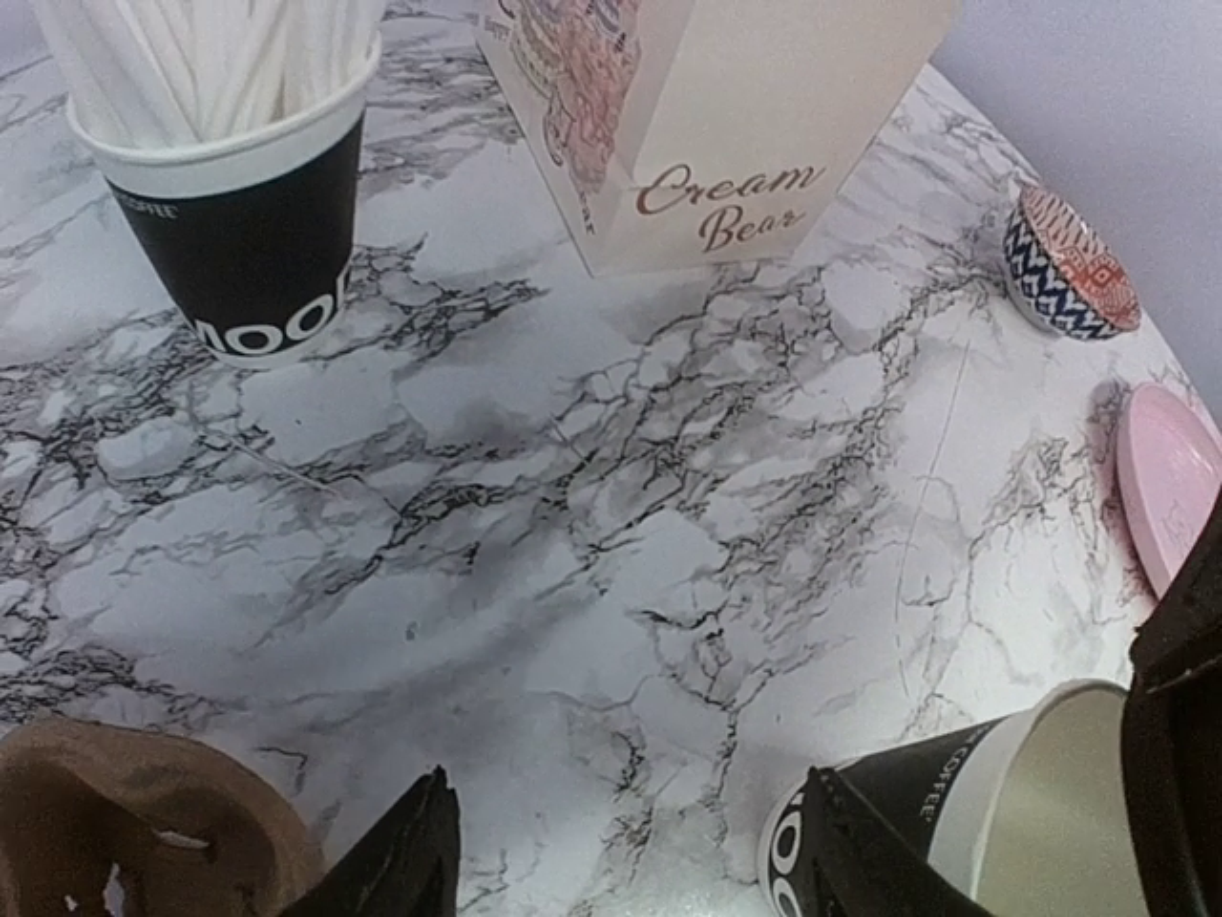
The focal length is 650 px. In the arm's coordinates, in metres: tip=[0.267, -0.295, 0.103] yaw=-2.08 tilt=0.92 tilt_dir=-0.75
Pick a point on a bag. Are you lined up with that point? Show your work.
Bag: pixel (694, 128)
Spot straight below the gripper: (534, 785)
Error right in the picture ≈ 0.030 m
Error up in the picture ≈ 0.200 m
Picture right, in the arm's axes = (cos(yaw), sin(yaw)) = (cos(-2.08), sin(-2.08)) = (-0.487, -0.873)
Picture up, in the arm's axes = (-sin(yaw), cos(yaw)) = (0.873, -0.487)
Move = error right · picture right + error up · picture up = 0.030 · (-0.487, -0.873) + 0.200 · (0.873, -0.487) = (0.160, -0.124) m
Goal = tip + move = (0.267, -0.295) + (0.160, -0.124) = (0.427, -0.419) m
Length of the move = √(0.160² + (-0.124)²) = 0.202 m
Lined up (within 0.02 m)? 0.202 ≥ 0.02, so no
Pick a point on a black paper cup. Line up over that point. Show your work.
Black paper cup: pixel (243, 220)
Spot straight below the gripper: (534, 785)
Error right in the picture ≈ -0.096 m
Error up in the picture ≈ 0.125 m
Picture right, in the arm's axes = (cos(yaw), sin(yaw)) = (cos(-2.08), sin(-2.08)) = (-0.487, -0.873)
Picture up, in the arm's axes = (-sin(yaw), cos(yaw)) = (0.873, -0.487)
Move = error right · picture right + error up · picture up = -0.096 · (-0.487, -0.873) + 0.125 · (0.873, -0.487) = (0.156, 0.023) m
Goal = tip + move = (0.267, -0.295) + (0.156, 0.023) = (0.423, -0.272) m
Length of the move = √(0.156² + 0.023²) = 0.158 m
Already lined up (within 0.02 m)? 0.158 ≥ 0.02, so no
